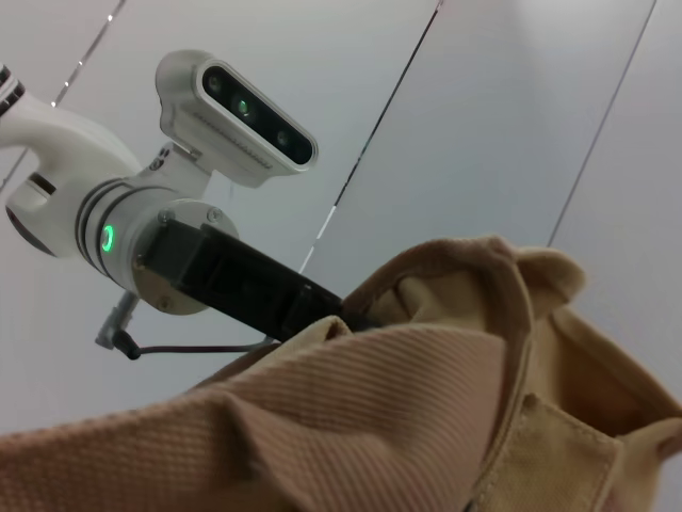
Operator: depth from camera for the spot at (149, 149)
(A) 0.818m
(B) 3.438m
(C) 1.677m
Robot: A
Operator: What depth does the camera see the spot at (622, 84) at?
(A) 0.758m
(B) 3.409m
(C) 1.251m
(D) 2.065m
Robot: A
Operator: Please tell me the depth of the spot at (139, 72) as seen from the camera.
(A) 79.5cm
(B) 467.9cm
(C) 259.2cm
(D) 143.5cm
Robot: A
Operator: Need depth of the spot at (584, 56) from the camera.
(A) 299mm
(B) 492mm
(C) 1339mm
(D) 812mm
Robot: D
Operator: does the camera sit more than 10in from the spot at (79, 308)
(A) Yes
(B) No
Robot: A
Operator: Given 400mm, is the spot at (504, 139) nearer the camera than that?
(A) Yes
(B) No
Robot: B
